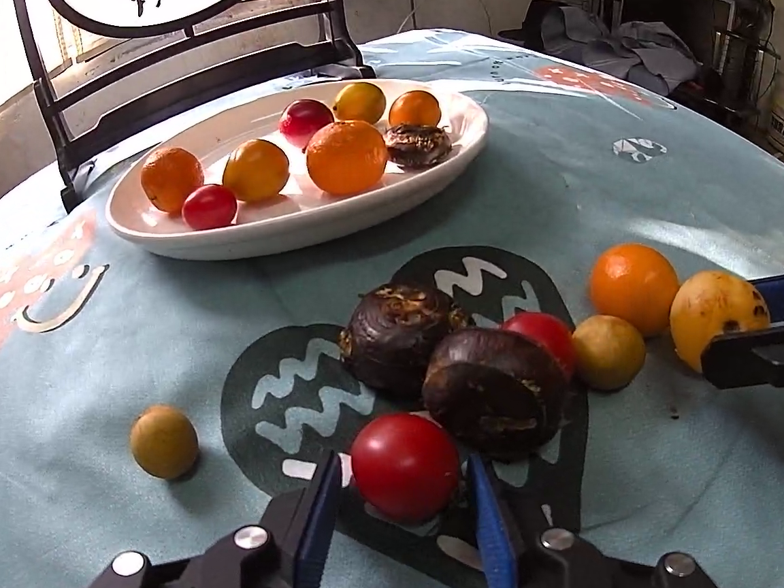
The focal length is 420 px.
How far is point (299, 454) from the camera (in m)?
0.135
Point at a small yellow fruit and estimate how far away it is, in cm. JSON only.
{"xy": [607, 354], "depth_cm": 13.0}
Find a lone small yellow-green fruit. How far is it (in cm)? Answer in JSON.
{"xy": [165, 442], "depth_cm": 12.0}
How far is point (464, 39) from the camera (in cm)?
51.3
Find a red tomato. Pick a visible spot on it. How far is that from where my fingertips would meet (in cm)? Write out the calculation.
Where the fingertips would meet: pixel (401, 461), depth ~ 13.1 cm
Red tomato: pixel (403, 459), depth ~ 10.4 cm
Forward = object depth - fingertip depth = 10.4 - 13.1 = -2.7 cm
Right of the fingertips ~ 0.0 cm
Down from the fingertips ~ -0.8 cm
Total distance = sqrt(forward**2 + right**2 + down**2) = sqrt((-2.7)**2 + 0.0**2 + (-0.8)**2) = 2.8 cm
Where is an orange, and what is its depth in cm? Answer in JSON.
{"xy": [634, 289], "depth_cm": 13.7}
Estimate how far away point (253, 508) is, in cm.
12.2
